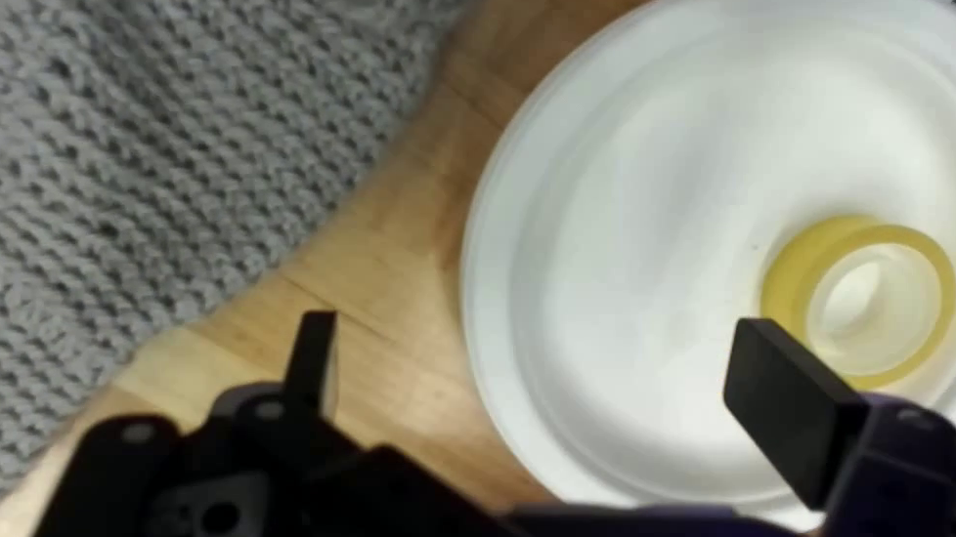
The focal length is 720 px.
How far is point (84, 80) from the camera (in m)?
0.161
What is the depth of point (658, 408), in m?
0.203
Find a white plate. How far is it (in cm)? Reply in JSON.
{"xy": [797, 97], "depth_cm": 18.0}
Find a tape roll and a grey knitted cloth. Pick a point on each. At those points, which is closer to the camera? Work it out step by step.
Tape roll: at (857, 292), depth ≈ 19.5 cm
Grey knitted cloth: at (102, 87), depth ≈ 16.3 cm
Comparison: 16.3 < 19.5
Closer: grey knitted cloth
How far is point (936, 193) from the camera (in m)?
0.188
